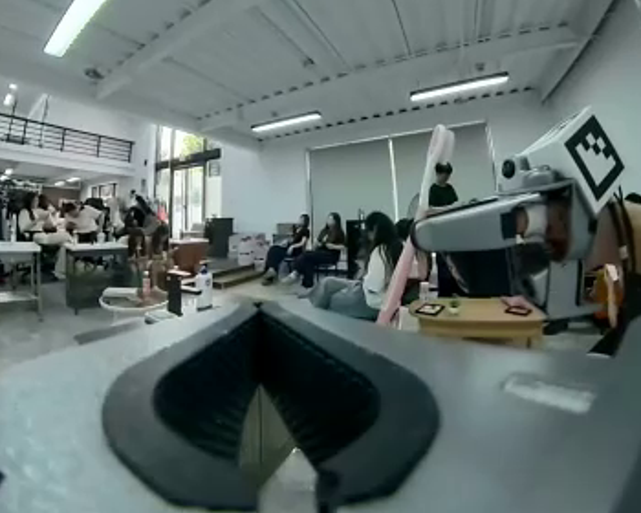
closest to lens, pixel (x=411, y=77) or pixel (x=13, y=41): pixel (x=13, y=41)
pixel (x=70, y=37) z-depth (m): 1.07
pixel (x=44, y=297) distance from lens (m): 2.54
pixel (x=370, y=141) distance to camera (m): 4.93
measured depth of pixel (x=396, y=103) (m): 4.12
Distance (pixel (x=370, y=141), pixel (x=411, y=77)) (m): 1.77
